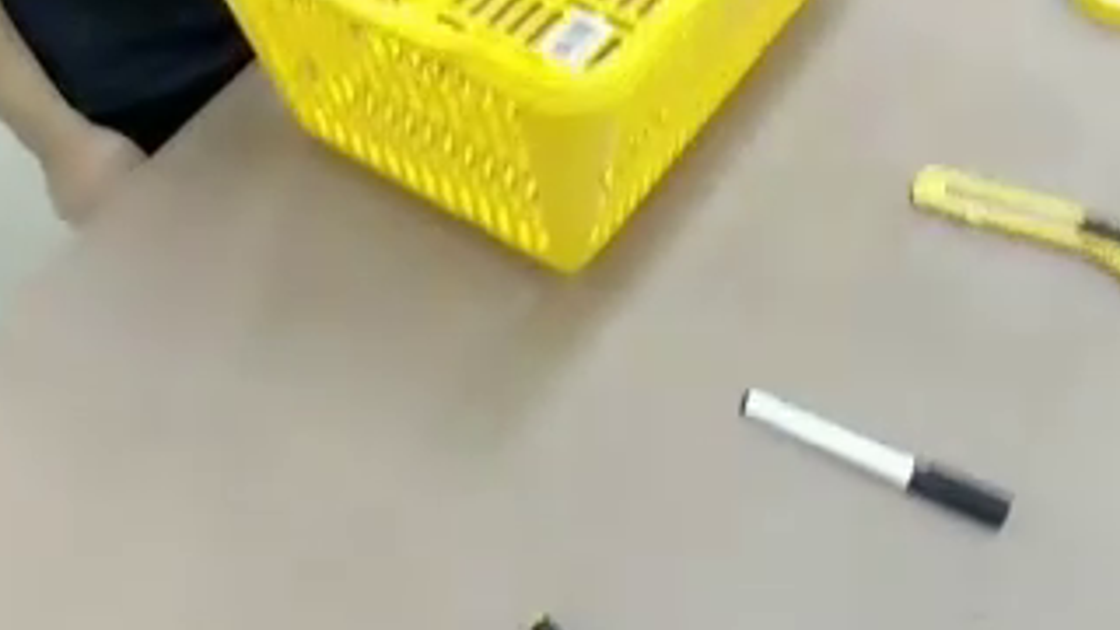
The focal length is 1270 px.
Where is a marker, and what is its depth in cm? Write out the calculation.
Location: (971, 498)
Opposite edges: (744, 404), (1006, 513)
Size in the image = sqrt((1006 - 744)^2 + (513 - 404)^2) = 284 px
Actual size: about 13.5 cm
Distance from the camera = focal length * actual size / size in the image = 1270 * 13.5 / 284 = 60.4 cm
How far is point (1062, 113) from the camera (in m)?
0.696
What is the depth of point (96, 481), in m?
0.586
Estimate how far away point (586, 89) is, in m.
0.457
